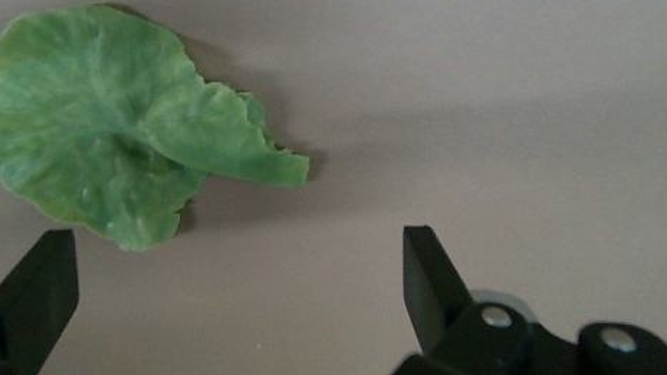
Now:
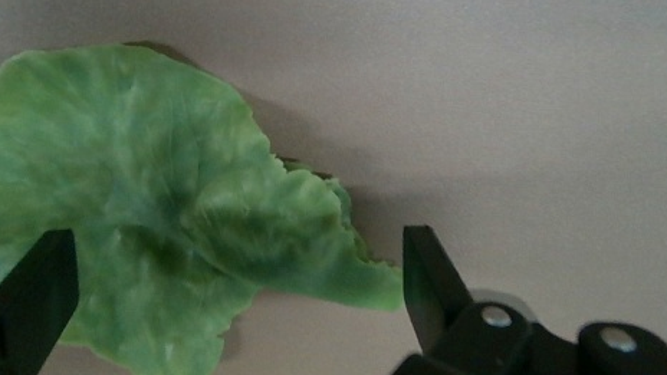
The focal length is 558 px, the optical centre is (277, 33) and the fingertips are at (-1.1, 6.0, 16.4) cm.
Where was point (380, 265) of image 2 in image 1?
[284, 152]
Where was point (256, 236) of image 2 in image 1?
[191, 133]
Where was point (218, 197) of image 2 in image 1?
[161, 107]
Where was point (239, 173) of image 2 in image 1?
[175, 89]
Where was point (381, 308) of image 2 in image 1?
[289, 184]
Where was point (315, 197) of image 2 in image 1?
[227, 100]
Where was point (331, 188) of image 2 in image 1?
[241, 96]
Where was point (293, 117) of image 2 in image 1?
[217, 50]
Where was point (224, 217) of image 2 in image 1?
[168, 121]
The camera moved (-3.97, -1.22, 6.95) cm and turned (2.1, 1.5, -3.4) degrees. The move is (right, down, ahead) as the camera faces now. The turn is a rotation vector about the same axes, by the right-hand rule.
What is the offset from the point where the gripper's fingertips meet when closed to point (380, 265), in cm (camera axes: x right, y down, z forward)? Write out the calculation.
Same point in image 1: (284, 152)
Lens distortion: small
Corrected for the turn = (284, 152) rotated by (-2.1, -1.5, 3.4) degrees = (262, 173)
Disparity in x = 262 - 380 = -118 px
Pixels from centre = 262 - 277 = -15 px
Depth = (focal length * move right - pixels from centre * move ahead) / disparity = (558 * (-3.97) - (-15) * 6.95) / (-118) = (-2215.26 - (-104.25)) / (-118) = -2111.01 / (-118) = 17.9 cm
Right of the camera = (x - centre x) * depth / focal length = (380 - 277) * 17.9 / 558 = 3.3 cm
Down from the camera = (y - centre y) * depth / focal length = (265 - 33) * 17.9 / 558 = 7.4 cm
Offset = (right, down, depth) - fingertips = (3.3, 7.4, 17.9) - (-1.1, 6.0, 16.4) = (4.4, 1.4, 1.5) cm
Between the fingers? maybe
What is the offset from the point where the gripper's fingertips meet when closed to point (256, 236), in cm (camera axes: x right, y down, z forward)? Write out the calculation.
Same point in image 1: (191, 133)
Lens distortion: small
Corrected for the turn = (191, 133) rotated by (-2.1, -1.5, 3.4) degrees = (169, 149)
Disparity in x = 169 - 256 = -87 px
Pixels from centre = 169 - 277 = -108 px
Depth = (focal length * move right - pixels from centre * move ahead) / disparity = (558 * (-3.97) - (-108) * 6.95) / (-87) = (-2215.26 - (-750.6)) / (-87) = -1464.66 / (-87) = 16.8 cm
Right of the camera = (x - centre x) * depth / focal length = (256 - 277) * 16.8 / 558 = -0.6 cm
Down from the camera = (y - centre y) * depth / focal length = (236 - 33) * 16.8 / 558 = 6.1 cm
Offset = (right, down, depth) - fingertips = (-0.6, 6.1, 16.8) - (-1.1, 6.0, 16.4) = (0.5, 0.1, 0.4) cm
Between the fingers? yes
